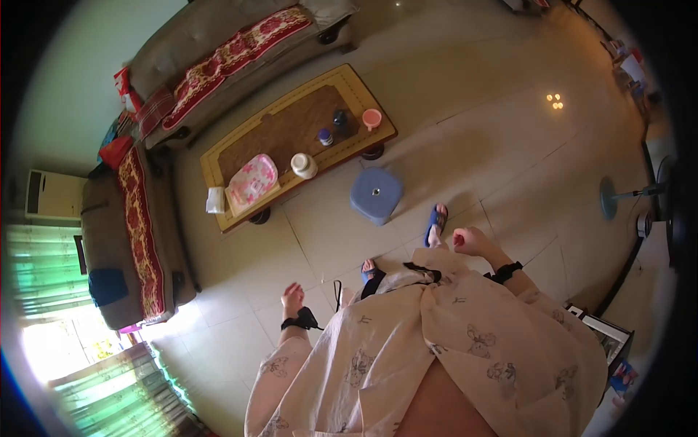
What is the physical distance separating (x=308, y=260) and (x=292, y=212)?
1.093 feet

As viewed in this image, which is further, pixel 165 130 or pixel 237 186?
pixel 165 130

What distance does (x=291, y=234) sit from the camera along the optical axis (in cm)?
144.5

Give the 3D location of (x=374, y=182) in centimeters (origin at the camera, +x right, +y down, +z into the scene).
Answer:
(15.7, -17.4, 111.6)

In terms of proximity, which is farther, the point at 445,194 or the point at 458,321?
the point at 445,194

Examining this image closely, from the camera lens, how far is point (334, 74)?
105.1 centimetres

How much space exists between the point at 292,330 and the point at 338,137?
83.7 centimetres

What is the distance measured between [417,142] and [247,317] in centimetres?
175.5

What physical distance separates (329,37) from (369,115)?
873 millimetres

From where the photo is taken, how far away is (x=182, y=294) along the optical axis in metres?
1.30

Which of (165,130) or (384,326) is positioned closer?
(384,326)

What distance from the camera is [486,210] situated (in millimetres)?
1246

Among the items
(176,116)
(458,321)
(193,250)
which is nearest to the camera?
(458,321)

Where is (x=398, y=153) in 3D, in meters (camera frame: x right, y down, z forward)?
(0.350, -0.403, 1.360)

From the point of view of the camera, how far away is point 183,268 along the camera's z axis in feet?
4.63

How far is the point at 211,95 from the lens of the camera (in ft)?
3.99

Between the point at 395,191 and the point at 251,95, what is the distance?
1330 mm

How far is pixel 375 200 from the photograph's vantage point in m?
1.13

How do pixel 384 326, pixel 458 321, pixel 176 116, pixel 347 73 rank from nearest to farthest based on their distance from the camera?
pixel 458 321 < pixel 384 326 < pixel 347 73 < pixel 176 116

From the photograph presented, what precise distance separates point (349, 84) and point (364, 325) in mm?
1135

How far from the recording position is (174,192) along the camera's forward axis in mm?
1586

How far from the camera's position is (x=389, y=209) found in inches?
46.98

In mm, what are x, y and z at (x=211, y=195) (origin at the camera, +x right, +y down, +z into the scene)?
(-715, -114, 1060)
